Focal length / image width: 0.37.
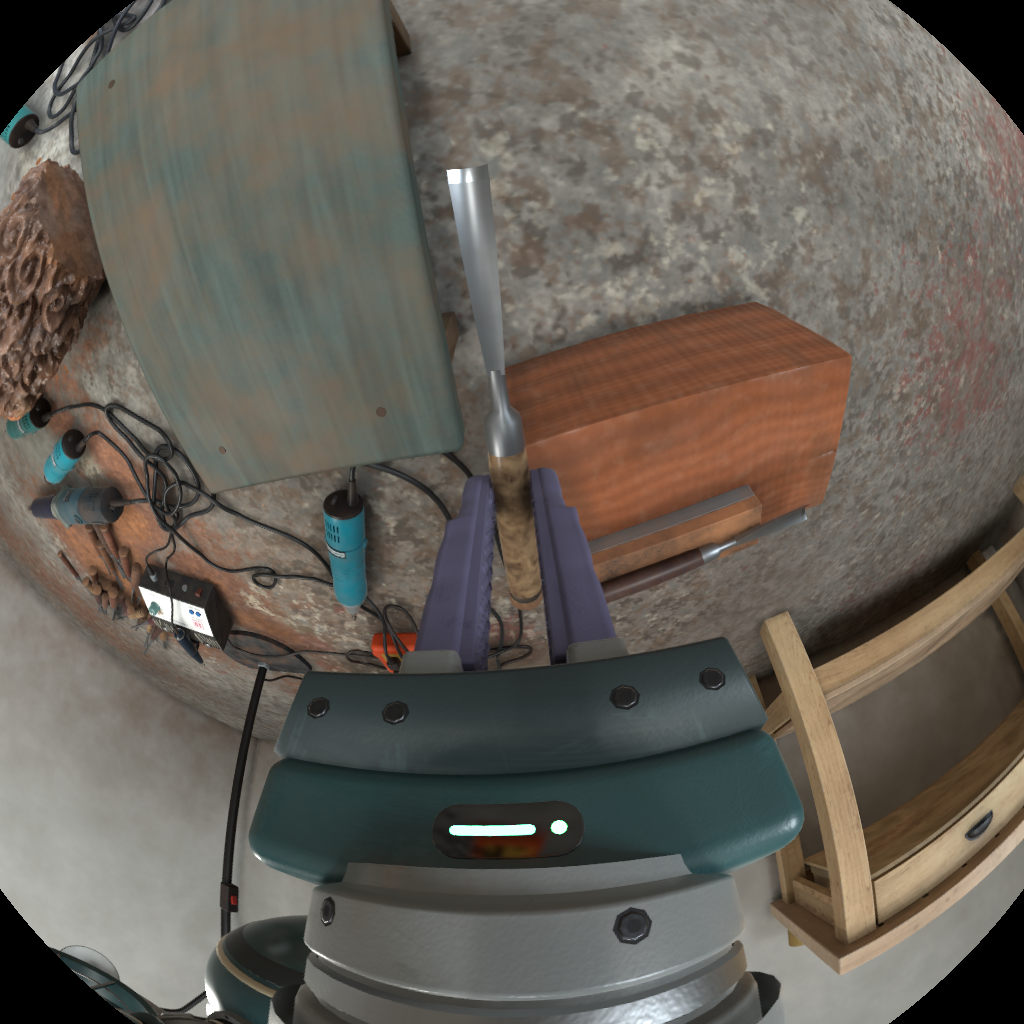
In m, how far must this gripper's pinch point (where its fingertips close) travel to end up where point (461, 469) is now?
0.255

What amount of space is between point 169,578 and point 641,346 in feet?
2.758

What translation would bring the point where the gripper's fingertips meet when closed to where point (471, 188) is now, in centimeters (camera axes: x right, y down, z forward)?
(-1.2, -8.6, -8.3)

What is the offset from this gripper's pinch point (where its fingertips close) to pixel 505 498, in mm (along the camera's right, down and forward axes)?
(-3, 5, -11)

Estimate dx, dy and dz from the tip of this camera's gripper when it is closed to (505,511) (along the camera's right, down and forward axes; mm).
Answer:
(-3, 10, -6)

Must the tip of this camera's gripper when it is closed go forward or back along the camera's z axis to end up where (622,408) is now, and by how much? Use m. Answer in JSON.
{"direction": "forward", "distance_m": 0.062}

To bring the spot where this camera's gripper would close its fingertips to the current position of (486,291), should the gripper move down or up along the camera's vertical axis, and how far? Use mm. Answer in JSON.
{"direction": "up", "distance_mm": 60}

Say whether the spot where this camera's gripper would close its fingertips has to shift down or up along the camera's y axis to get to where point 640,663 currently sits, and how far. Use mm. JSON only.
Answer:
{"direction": "down", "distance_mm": 36}

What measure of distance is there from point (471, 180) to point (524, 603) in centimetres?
19.4

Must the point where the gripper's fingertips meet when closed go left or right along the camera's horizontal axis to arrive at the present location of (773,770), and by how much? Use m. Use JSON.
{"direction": "right", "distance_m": 0.036}

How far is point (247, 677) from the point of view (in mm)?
891

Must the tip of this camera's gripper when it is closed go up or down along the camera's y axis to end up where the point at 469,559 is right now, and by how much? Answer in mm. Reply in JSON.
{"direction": "down", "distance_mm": 24}

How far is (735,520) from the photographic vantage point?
259mm

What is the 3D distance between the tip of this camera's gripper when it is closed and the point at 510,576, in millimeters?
50

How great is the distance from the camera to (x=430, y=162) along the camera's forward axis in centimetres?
20.7

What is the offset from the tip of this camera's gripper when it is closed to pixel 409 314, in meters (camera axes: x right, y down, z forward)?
(-0.048, -0.082, -0.009)

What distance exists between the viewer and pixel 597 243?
26.2cm

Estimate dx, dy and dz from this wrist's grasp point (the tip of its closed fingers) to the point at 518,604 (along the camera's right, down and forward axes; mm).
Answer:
(4, 61, 40)

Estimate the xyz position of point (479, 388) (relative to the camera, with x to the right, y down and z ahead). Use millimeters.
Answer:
(-31, -119, 355)
